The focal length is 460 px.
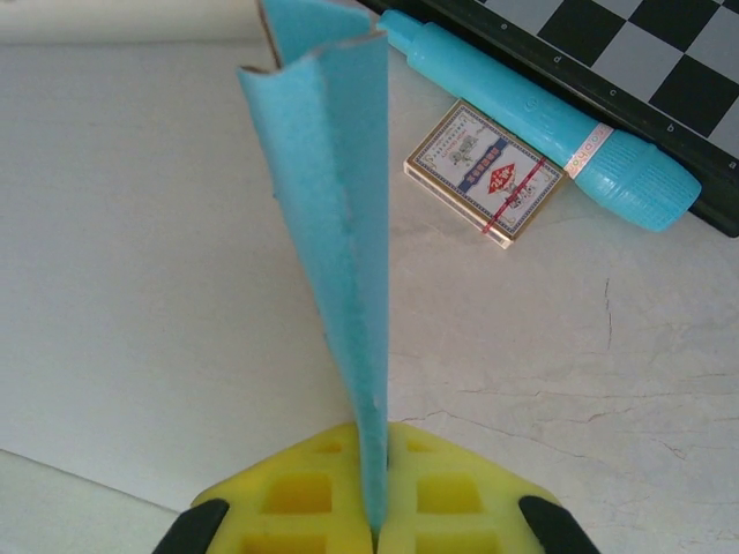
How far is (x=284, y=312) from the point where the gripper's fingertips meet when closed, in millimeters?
222

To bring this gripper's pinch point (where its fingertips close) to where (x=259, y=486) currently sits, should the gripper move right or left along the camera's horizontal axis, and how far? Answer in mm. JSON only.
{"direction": "left", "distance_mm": 17}

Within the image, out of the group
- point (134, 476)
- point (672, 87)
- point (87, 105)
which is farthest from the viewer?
point (87, 105)

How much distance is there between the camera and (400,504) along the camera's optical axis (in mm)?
65

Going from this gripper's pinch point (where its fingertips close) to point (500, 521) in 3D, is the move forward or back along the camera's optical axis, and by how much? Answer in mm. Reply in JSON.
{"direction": "back", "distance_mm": 35}

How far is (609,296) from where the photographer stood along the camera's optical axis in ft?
0.960

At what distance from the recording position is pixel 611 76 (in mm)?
275

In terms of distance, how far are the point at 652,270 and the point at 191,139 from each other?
0.334 metres

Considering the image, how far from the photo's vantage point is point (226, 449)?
295 mm

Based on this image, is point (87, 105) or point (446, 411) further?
point (87, 105)

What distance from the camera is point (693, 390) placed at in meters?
0.279

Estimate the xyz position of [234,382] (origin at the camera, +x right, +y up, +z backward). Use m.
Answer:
(-0.086, -0.069, -0.302)

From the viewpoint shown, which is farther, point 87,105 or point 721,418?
point 87,105

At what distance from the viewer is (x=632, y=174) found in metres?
0.265

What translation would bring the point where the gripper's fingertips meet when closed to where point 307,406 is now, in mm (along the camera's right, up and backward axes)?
(-38, -49, -203)

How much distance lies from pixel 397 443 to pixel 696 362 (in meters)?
0.285

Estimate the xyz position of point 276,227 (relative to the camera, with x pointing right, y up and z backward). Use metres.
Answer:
(-0.061, 0.036, -0.318)

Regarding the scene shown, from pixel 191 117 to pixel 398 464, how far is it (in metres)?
0.334

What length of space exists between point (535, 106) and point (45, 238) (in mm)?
354

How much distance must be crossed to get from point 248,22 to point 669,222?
1.073 feet

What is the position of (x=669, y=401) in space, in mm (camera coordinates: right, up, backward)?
(189, -76, -279)

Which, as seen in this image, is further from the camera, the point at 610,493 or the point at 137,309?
the point at 137,309

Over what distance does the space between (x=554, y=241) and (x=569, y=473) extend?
0.147m

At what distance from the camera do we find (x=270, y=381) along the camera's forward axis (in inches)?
11.83

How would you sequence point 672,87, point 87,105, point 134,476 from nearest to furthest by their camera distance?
1. point 672,87
2. point 134,476
3. point 87,105

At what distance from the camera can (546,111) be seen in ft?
0.923

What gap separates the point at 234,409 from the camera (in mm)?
299
